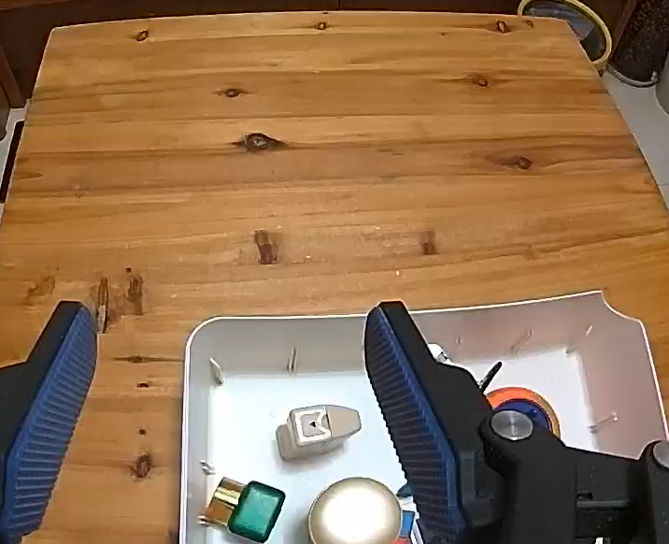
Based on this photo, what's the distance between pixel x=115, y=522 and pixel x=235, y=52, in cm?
46.6 cm
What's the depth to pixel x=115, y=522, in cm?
35.0 cm
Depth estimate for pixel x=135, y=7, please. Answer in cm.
113.7 cm
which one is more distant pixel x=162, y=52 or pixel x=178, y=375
pixel x=162, y=52
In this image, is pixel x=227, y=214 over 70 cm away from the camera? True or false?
false
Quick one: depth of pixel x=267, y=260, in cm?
46.0 cm
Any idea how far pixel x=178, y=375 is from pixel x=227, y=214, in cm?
14.5 cm
